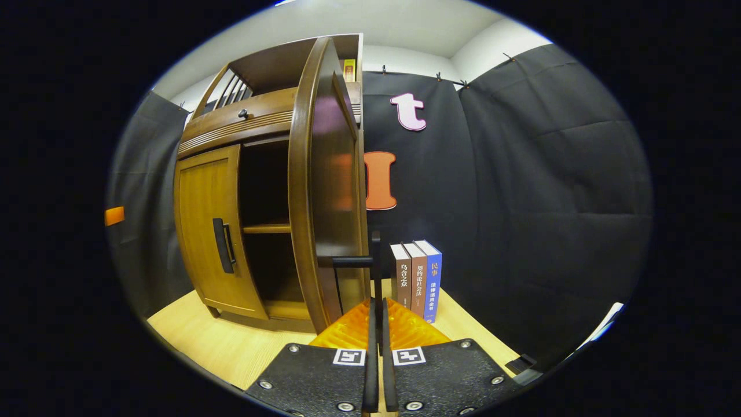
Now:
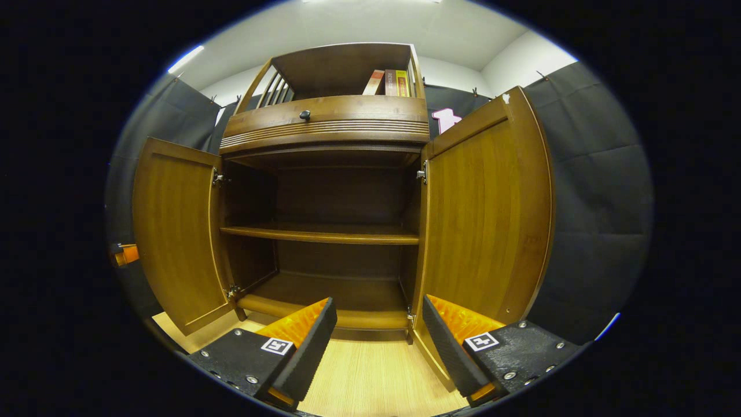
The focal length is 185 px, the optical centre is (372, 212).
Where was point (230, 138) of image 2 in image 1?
[185, 143]
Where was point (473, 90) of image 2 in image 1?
[437, 75]
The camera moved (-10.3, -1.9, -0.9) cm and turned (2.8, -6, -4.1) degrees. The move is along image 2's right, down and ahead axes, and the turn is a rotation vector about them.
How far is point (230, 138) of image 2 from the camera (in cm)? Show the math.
Same point in image 1: (185, 143)
Lens distortion: too large to triangulate
Depth ≈ 38.4 cm
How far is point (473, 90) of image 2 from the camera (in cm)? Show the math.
Same point in image 1: (437, 75)
Lens distortion: too large to triangulate
Depth ≈ 96.3 cm
